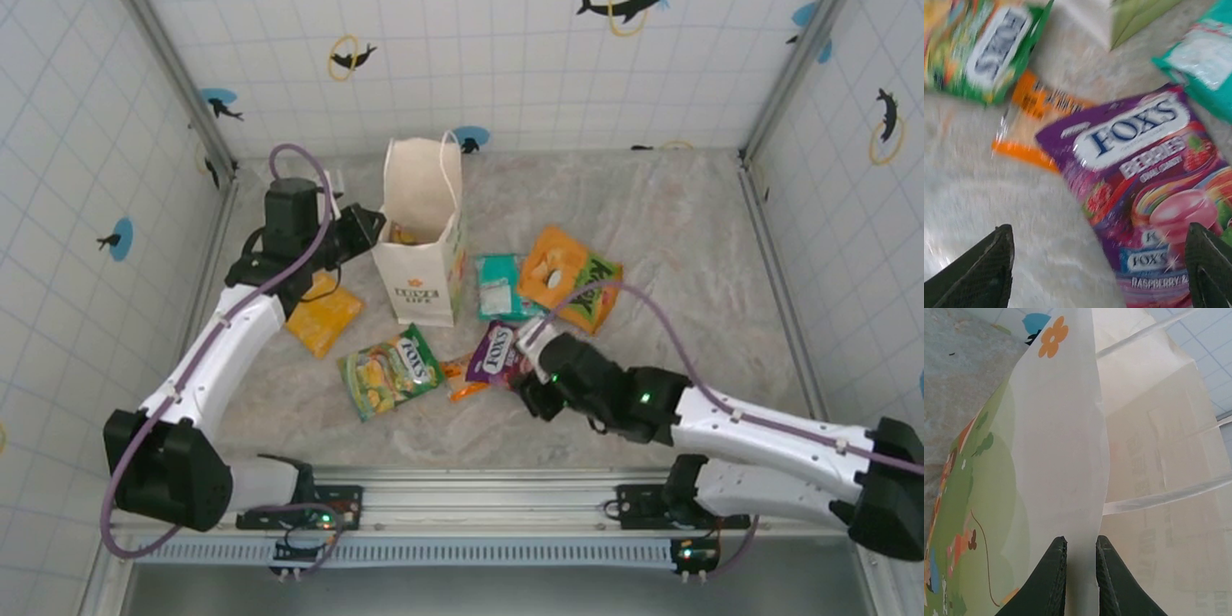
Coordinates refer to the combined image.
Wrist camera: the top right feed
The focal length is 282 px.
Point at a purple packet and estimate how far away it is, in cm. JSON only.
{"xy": [1162, 179], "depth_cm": 19.8}
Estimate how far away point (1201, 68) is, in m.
0.242
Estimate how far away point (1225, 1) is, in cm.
27.7
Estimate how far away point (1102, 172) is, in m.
0.198
